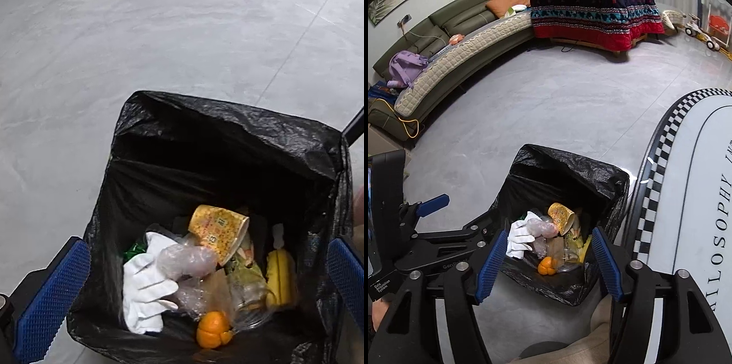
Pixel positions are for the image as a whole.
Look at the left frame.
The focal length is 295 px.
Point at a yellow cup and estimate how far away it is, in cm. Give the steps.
Pixel: (218, 231)
Edge pixels: (190, 218), (241, 245)
Apparent size = √((241 - 190)² + (245 - 218)²) = 58 px
Actual size ≈ 9.2 cm
Depth = focal length × actual size / apparent size = 295 × 9.2 / 58 = 46.8 cm
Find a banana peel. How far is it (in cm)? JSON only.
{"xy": [280, 276], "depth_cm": 44.8}
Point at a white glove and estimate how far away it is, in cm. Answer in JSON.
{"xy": [144, 290], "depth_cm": 39.3}
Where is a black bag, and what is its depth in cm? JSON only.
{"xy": [233, 133], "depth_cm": 38.8}
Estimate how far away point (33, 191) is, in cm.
54.8
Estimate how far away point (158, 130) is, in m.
0.401
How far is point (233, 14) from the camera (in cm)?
79.7
